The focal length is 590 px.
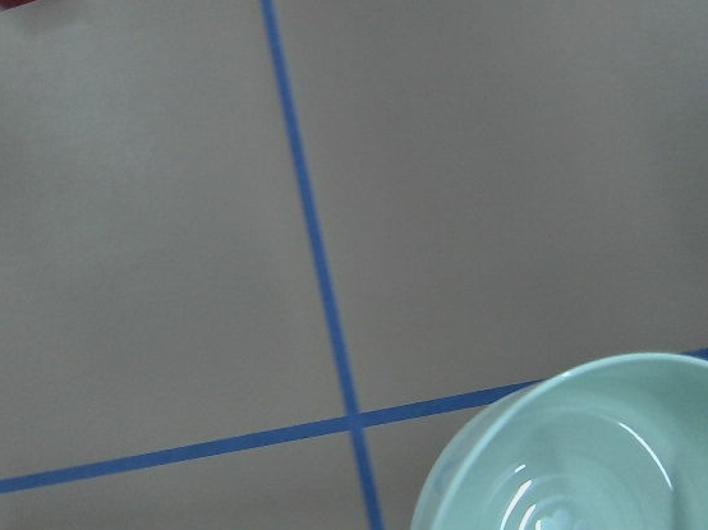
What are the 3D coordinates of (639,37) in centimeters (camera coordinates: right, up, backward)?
(20.6, 16.4, -42.3)

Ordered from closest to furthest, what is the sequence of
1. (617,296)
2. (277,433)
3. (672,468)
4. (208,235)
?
(672,468) → (617,296) → (277,433) → (208,235)

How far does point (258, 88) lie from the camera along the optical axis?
46.9cm

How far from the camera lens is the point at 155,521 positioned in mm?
425

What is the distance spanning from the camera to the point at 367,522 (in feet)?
1.31

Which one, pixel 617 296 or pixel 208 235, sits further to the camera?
pixel 208 235

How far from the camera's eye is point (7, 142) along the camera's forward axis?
50.3 centimetres

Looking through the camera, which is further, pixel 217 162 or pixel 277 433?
pixel 217 162

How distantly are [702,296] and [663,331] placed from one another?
0.112ft

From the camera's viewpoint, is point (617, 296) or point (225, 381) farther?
point (225, 381)

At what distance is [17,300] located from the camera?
0.47m

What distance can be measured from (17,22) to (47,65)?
56 millimetres

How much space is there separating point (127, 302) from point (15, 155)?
16.5 centimetres

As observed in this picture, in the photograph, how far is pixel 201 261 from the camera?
453 millimetres

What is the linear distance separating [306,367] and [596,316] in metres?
0.20

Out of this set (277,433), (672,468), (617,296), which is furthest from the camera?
(277,433)

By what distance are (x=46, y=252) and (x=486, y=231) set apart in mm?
342

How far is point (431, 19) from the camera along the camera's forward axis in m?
0.45

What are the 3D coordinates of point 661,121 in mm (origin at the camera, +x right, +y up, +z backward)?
(215, 100, -409)

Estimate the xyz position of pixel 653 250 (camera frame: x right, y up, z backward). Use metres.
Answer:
(0.202, 0.010, -0.396)

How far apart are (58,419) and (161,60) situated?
0.959ft

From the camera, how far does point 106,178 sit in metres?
0.48

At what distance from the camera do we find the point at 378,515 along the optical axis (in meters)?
0.40
